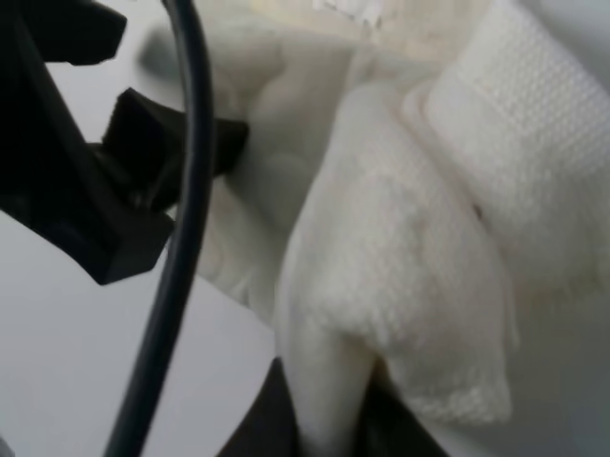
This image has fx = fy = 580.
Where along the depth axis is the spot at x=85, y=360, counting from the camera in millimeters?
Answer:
310 mm
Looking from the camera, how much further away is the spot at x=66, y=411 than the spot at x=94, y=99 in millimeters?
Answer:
51 mm
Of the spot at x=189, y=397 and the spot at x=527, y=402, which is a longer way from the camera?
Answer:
the spot at x=189, y=397
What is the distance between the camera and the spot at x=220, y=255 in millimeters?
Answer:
229 mm
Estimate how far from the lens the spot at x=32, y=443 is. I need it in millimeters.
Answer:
352 mm
